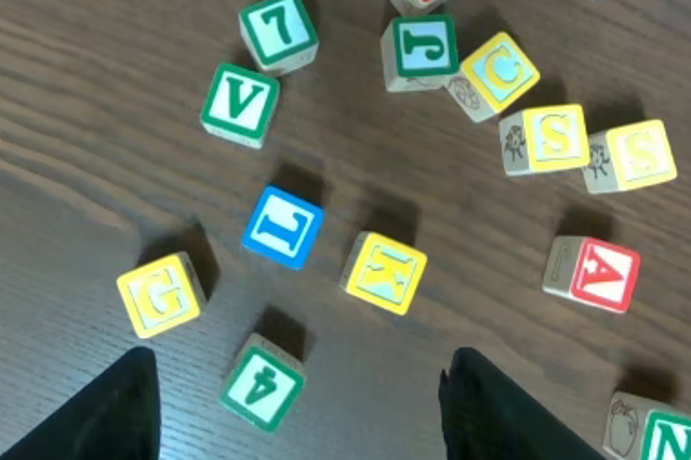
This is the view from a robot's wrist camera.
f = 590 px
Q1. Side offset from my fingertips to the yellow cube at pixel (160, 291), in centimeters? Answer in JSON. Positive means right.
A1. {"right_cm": -6.1}

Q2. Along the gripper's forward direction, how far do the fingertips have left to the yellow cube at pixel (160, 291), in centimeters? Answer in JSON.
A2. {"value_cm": 14.4}

